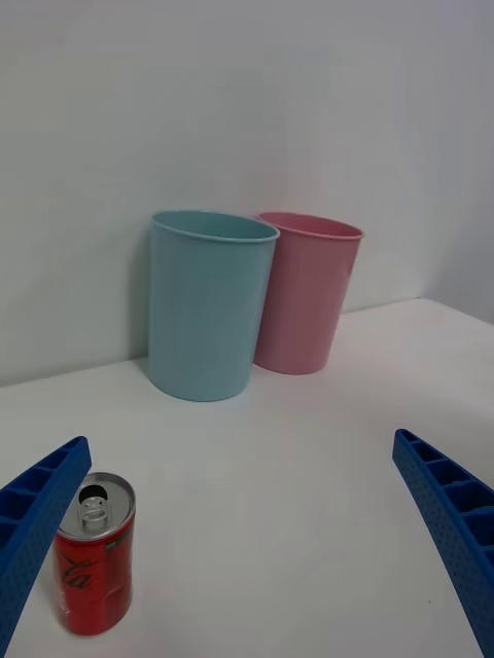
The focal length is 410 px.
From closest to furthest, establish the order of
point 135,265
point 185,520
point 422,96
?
point 185,520, point 135,265, point 422,96

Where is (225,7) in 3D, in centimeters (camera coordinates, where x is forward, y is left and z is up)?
(49.1, 2.4, 39.7)

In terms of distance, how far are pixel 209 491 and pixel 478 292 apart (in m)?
1.20

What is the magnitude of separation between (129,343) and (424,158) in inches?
27.97

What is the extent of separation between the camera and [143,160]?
1.662ft

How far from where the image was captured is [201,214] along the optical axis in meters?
0.57

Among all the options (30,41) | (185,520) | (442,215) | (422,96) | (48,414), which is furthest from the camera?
(442,215)

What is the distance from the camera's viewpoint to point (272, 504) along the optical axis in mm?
389

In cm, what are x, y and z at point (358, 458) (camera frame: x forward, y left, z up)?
(46.5, -13.0, -14.6)

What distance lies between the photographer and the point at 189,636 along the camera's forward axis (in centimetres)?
27.4

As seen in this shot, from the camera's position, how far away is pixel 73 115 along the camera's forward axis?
17.40 inches

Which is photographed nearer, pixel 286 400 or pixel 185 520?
pixel 185 520

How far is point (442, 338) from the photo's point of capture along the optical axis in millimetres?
850

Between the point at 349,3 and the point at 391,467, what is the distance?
64.9cm

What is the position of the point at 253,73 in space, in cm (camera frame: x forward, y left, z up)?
(54.5, -1.1, 35.1)

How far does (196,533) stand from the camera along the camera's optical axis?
34.9 centimetres

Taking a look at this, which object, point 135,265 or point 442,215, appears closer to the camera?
point 135,265

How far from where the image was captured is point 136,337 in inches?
23.87

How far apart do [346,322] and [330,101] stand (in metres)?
0.42

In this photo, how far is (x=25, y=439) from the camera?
433 mm

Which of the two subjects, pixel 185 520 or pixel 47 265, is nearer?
pixel 185 520

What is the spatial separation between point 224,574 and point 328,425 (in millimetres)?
249
